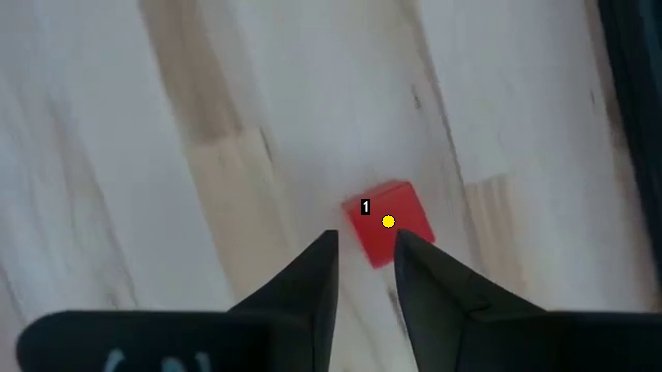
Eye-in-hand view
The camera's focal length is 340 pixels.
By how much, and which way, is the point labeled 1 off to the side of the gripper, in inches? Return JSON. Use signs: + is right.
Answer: {"right_in": 0.5}
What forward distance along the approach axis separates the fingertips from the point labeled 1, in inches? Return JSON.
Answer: {"answer_in": 1.5}
